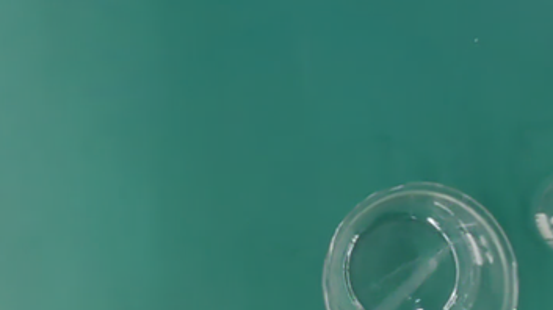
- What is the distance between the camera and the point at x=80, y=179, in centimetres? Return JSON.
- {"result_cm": 44.6}
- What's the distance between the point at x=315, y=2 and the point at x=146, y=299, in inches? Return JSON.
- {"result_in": 8.2}
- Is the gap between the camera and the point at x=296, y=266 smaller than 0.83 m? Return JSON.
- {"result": true}
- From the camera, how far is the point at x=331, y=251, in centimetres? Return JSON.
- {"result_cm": 41.9}
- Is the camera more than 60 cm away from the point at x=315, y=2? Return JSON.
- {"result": false}
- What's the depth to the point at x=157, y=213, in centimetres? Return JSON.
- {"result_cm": 43.7}
